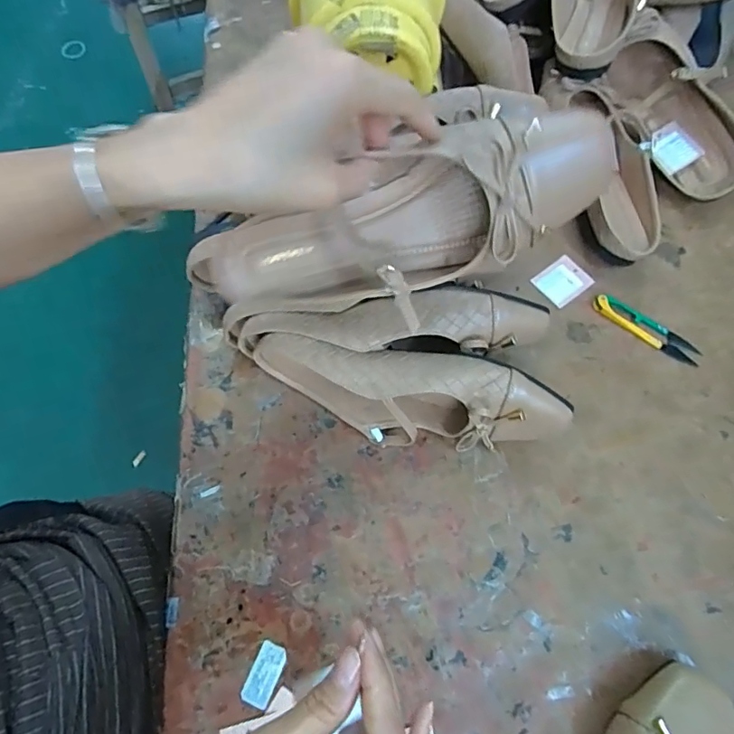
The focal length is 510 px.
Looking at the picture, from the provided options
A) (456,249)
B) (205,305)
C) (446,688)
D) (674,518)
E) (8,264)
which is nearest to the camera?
(8,264)

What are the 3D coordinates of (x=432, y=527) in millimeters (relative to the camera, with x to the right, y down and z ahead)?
(52, 128, 409)

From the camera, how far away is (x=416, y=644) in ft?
1.24

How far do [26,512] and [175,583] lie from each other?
0.16 meters

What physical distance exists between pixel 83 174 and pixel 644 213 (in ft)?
1.55

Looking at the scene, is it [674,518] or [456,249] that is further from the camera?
[674,518]

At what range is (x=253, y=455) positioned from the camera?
1.404 ft

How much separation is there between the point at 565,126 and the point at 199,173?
7.87 inches

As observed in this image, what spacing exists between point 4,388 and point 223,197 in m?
1.18

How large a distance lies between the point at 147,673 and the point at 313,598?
0.16 metres

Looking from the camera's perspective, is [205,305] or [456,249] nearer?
[456,249]

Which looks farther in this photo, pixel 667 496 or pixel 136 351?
pixel 136 351

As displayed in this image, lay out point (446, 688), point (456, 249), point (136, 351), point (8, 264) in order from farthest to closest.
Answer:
1. point (136, 351)
2. point (446, 688)
3. point (456, 249)
4. point (8, 264)

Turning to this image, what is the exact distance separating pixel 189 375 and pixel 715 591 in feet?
1.51

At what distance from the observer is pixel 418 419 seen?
1.417 feet

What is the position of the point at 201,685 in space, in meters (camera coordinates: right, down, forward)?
(-0.118, 0.227, 0.365)

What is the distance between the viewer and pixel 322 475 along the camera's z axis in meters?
0.42

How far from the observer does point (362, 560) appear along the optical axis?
1.302ft

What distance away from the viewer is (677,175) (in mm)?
520

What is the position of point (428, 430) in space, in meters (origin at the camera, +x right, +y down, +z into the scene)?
(0.052, 0.054, 0.433)

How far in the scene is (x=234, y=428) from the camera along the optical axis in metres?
0.43

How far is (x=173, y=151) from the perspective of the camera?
0.23 meters

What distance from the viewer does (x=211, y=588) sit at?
1.274ft
